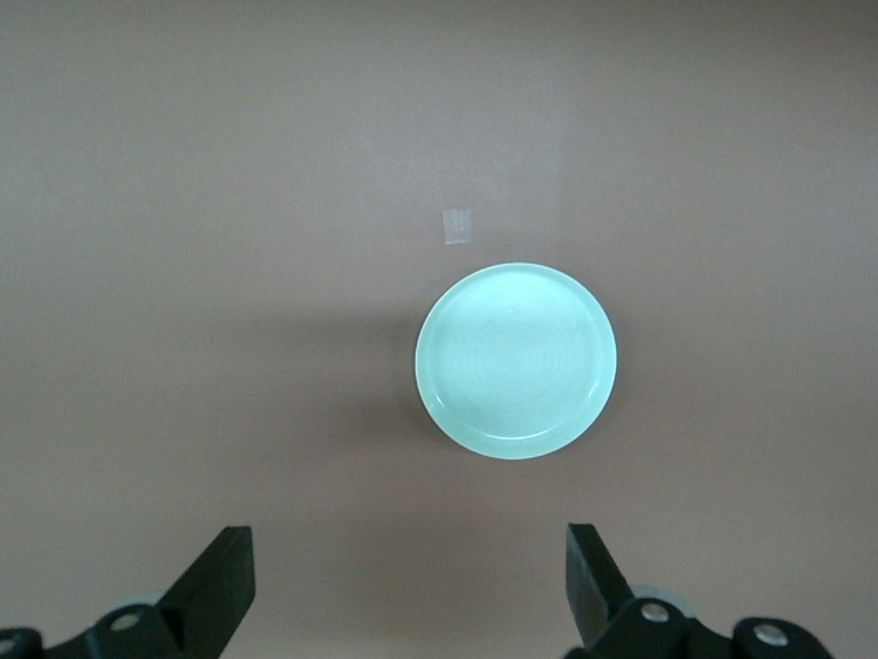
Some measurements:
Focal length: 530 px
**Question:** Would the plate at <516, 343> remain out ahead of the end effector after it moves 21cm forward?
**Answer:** Yep

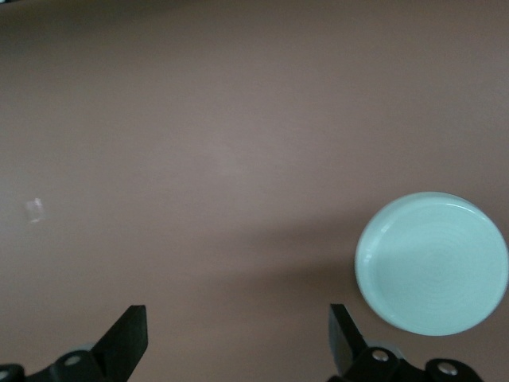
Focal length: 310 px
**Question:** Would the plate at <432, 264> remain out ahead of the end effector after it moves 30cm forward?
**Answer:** Nope

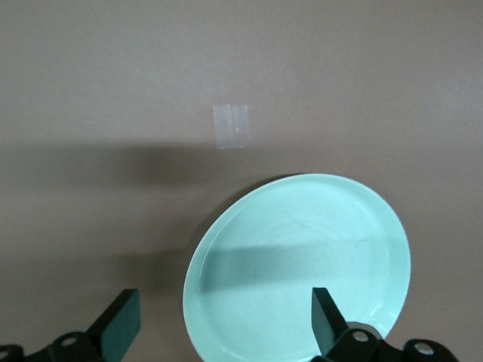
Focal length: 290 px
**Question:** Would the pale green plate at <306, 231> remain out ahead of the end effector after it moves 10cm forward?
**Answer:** Nope

